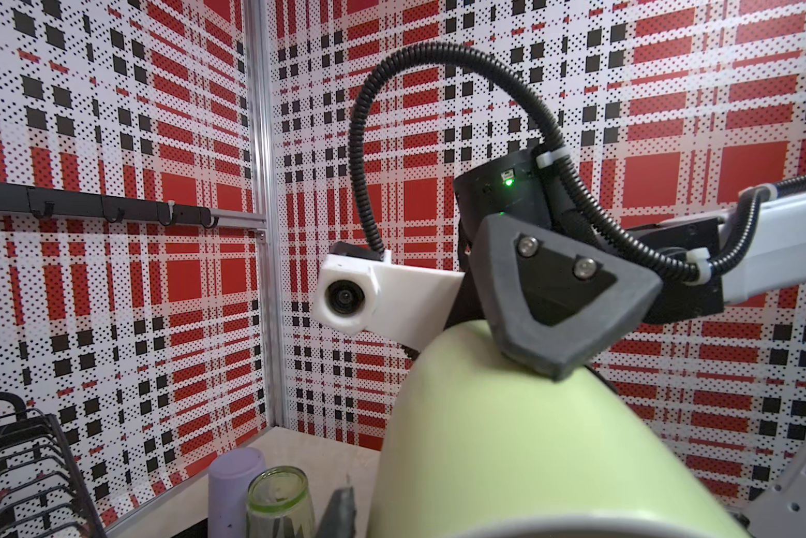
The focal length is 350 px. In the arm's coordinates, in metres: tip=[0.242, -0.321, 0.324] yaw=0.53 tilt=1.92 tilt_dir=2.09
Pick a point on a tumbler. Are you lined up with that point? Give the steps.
Tumbler: at (228, 515)
Spot straight below the gripper: (374, 504)
Gap right in the image ≈ -0.171 m
Gap up in the image ≈ 0.274 m, ignoring height (the point only appears below the landing spot because of the viewpoint)
Image right, in the arm's axes = (cos(yaw), sin(yaw)) = (cos(0.53), sin(0.53)) = (0.863, 0.506)
Image up, in the arm's axes = (-sin(yaw), cos(yaw)) = (-0.506, 0.863)
Move = gap right × image right + gap up × image up = -0.171 × (0.863, 0.506) + 0.274 × (-0.506, 0.863) = (-0.286, 0.150) m
Target = tip + move = (0.242, -0.321) + (-0.286, 0.150) = (-0.044, -0.171) m
Distance to move = √((-0.286)² + 0.150²) = 0.323 m
Lined up (within 0.02 m)? 0.323 ≥ 0.02, so no
